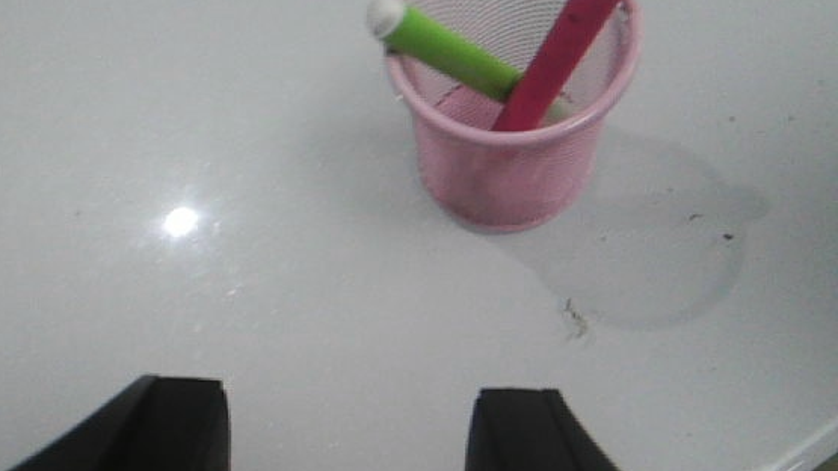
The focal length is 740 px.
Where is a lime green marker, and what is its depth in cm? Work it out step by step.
Location: (396, 21)
Edge pixels: (430, 66), (452, 30)
Apparent size = sqrt((452 - 430)^2 + (66 - 30)^2) = 42 px
Actual size ≈ 1.5 cm
Distance from the camera = focal length * actual size / apparent size = 740 * 1.5 / 42 = 26.4 cm
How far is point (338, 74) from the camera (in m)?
0.39
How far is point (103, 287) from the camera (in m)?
0.37
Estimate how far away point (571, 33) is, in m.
0.27
